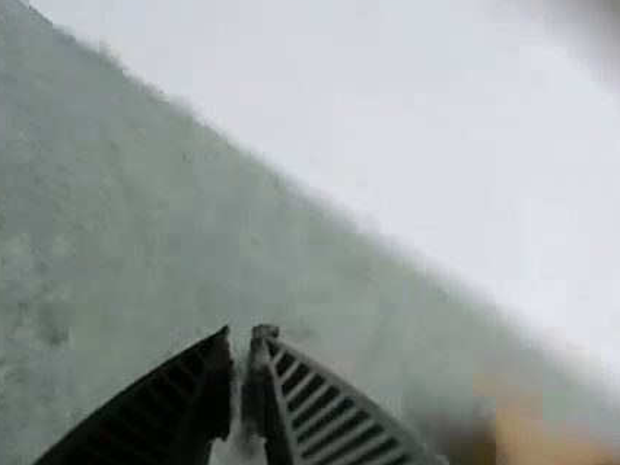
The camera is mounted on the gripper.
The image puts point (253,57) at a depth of 435mm.
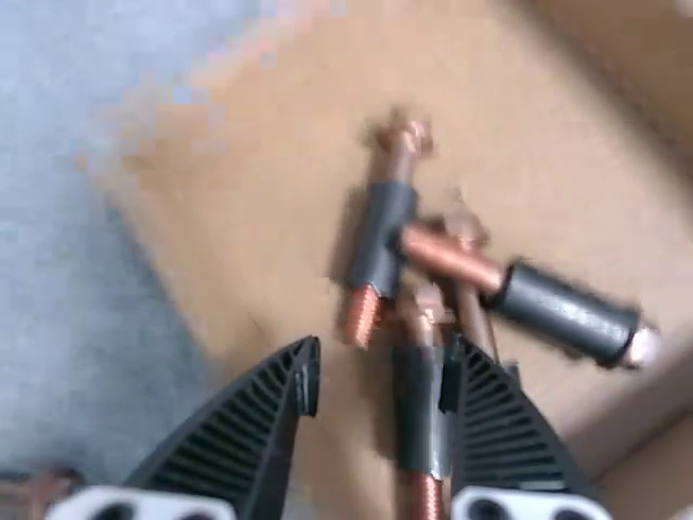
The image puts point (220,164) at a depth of 182mm.
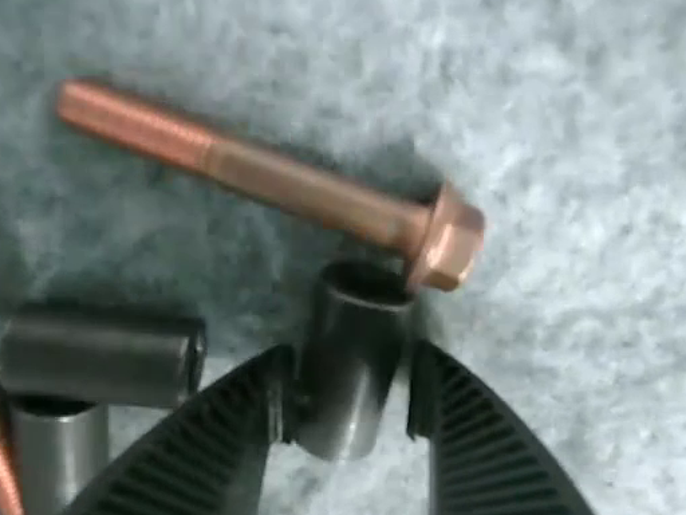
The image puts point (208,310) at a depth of 119mm.
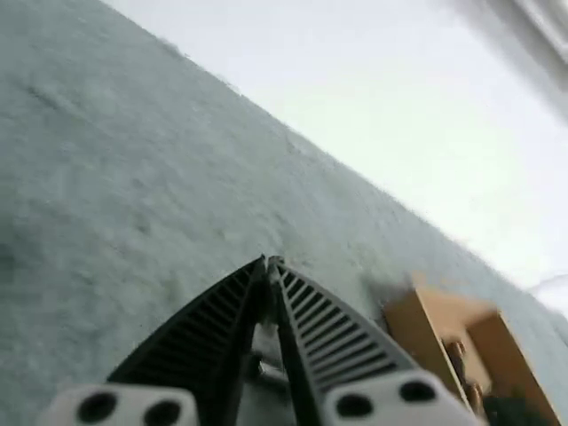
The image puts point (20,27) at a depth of 287mm.
